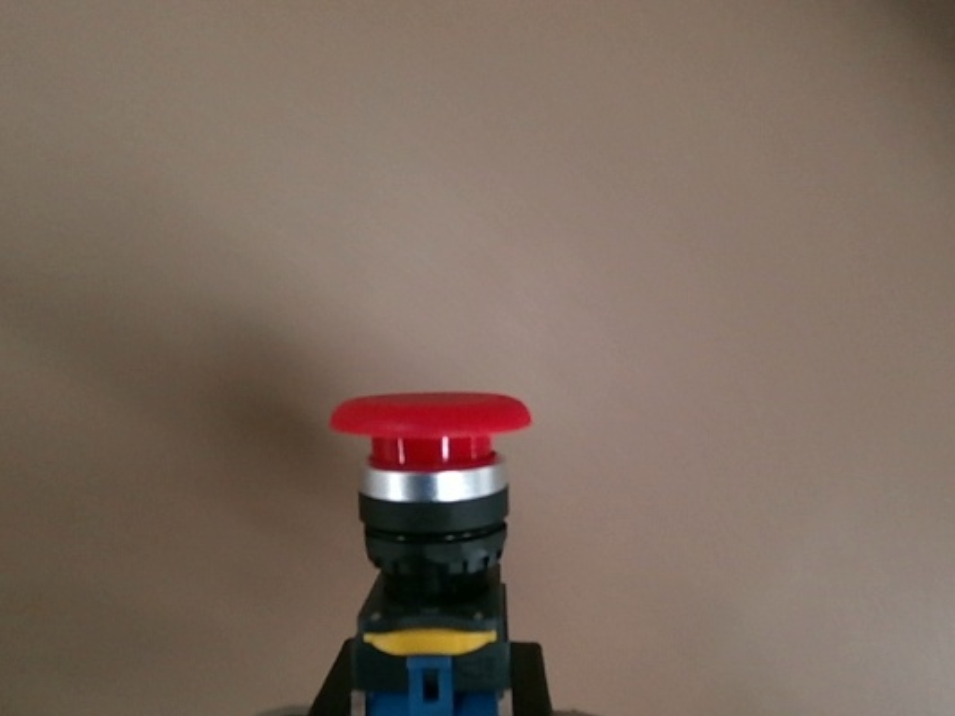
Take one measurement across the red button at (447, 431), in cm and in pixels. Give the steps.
Actual size ≈ 3.4 cm
Endpoints: (337, 431), (515, 431)
Size in pixels = 515 − 337 = 178 px
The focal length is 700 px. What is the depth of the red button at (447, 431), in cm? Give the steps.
Depth = focal length × actual size ÷ size in pixels = 700 × 3.4 ÷ 178 = 13.4 cm
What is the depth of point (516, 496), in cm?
34.4
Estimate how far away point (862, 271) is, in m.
0.35
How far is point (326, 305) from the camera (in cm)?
31.2
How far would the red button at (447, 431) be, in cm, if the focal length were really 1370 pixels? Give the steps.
Depth = focal length × actual size ÷ size in pixels = 1370 × 3.4 ÷ 178 = 26.2 cm
